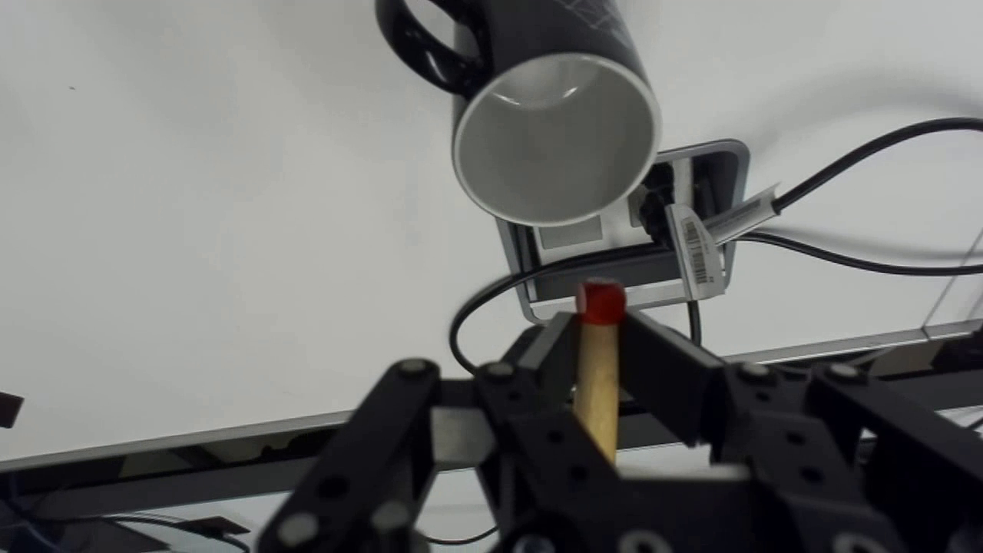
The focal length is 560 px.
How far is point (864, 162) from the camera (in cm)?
36.1
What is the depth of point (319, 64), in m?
0.297
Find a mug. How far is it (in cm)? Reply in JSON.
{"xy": [557, 117], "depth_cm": 30.0}
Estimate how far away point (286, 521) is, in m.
0.082
